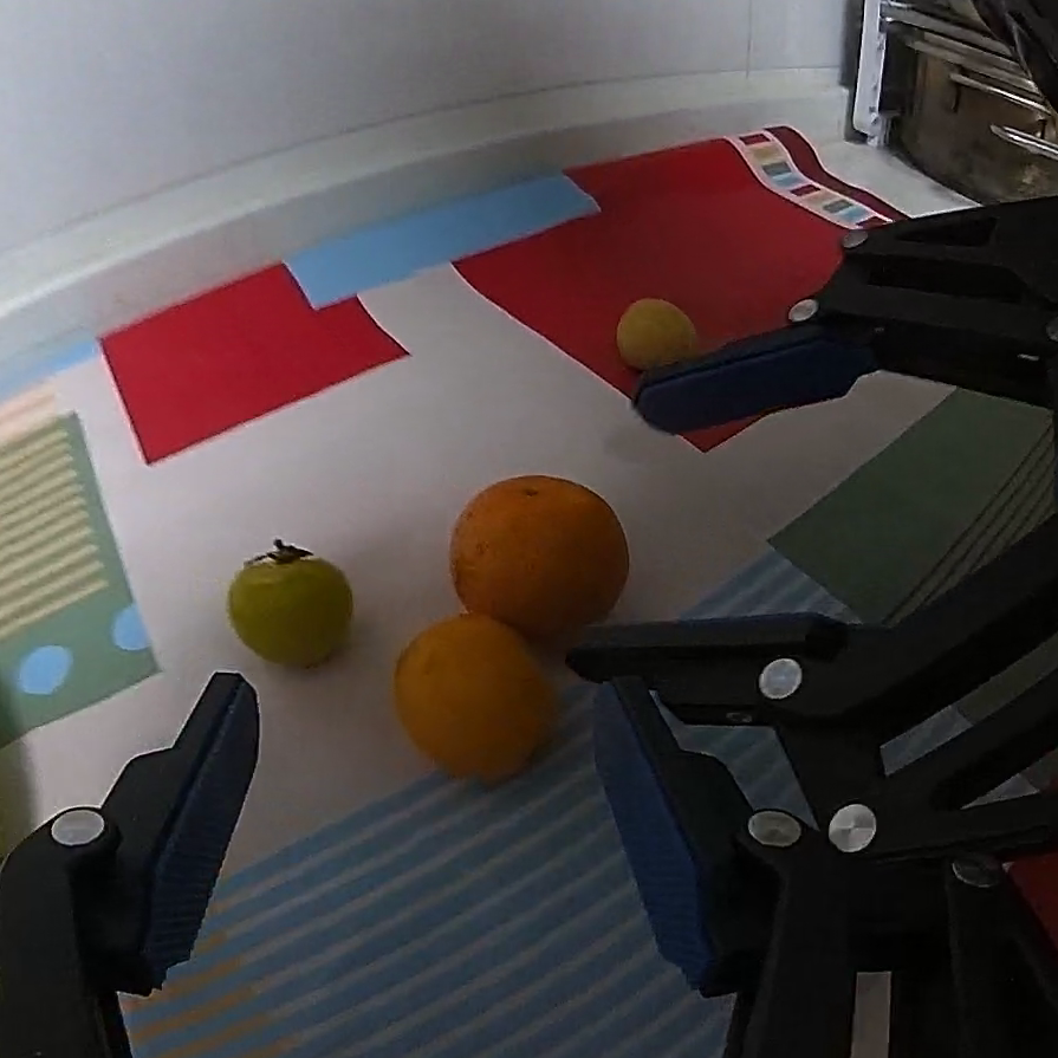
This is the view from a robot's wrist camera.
To keep a tool well away from the smooth orange at column 540, row 550, on which side of the green tomato at column 291, row 604 should it wait, left or right in the image?
left
If the green tomato at column 291, row 604 tows the smooth orange at column 540, row 550 behind it, which way is the pair heading in the image, right or left?
left
